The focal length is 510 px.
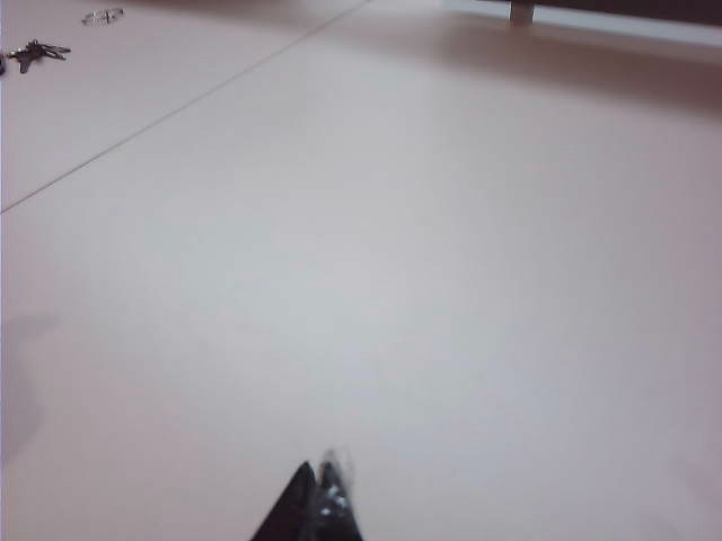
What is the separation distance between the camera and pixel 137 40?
0.647 m

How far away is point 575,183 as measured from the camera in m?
0.352

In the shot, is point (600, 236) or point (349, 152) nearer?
point (600, 236)

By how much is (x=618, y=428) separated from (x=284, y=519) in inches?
7.48

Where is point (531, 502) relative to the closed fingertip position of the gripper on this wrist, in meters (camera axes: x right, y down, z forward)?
(0.075, 0.056, 0.110)

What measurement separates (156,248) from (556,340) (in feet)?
0.844

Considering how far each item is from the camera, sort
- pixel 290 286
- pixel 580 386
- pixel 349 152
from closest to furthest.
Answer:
pixel 580 386 < pixel 290 286 < pixel 349 152

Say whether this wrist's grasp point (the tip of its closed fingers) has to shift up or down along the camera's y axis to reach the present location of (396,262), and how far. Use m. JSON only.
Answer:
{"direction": "up", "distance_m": 0.041}

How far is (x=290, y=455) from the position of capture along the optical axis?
0.755ft

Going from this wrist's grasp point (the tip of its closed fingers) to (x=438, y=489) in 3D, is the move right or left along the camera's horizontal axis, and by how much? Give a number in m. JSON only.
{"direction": "right", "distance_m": 0.038}

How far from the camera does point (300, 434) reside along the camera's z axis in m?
0.237

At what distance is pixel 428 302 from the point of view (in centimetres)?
28.8

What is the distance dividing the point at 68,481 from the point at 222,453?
0.070 meters

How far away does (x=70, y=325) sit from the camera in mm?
303

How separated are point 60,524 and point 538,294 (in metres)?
0.253

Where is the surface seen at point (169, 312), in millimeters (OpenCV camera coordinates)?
(-116, 26, 302)

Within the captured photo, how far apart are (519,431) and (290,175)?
0.253m

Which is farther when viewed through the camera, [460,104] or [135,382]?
[460,104]

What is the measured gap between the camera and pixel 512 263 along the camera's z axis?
0.303 metres

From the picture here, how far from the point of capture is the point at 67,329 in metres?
0.300

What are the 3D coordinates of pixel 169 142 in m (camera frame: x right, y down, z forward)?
(-0.172, -0.110, 0.449)

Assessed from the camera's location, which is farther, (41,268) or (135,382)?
(41,268)

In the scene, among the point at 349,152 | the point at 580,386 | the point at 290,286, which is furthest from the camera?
the point at 349,152

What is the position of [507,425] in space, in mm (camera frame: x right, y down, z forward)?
(62, 70, 230)

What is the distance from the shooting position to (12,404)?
10.46 inches

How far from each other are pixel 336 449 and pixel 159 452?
0.083 metres

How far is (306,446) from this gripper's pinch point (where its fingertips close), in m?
0.144
